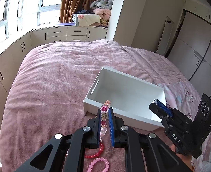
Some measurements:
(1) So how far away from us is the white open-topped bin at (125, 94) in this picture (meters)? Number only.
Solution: 0.414
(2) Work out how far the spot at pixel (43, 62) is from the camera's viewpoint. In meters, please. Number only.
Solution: 0.437
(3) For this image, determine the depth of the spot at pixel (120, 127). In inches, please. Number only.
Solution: 2.9
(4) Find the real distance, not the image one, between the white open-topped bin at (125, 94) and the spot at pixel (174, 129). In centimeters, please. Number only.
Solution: 30.8
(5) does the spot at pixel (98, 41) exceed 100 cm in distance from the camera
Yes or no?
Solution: no
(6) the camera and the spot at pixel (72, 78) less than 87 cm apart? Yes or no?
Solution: yes
